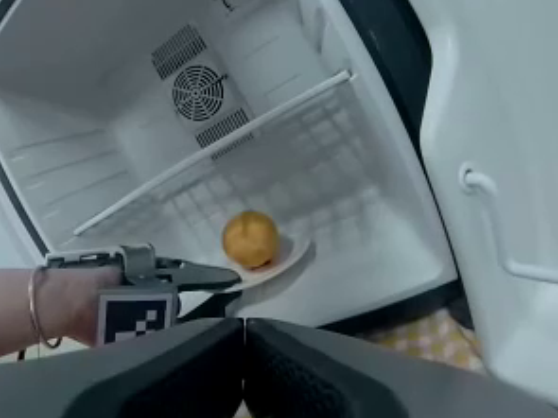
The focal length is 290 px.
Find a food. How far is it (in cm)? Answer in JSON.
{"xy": [248, 239], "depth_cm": 34.8}
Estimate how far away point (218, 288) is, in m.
0.30
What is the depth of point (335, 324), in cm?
23.0
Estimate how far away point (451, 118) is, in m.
0.08
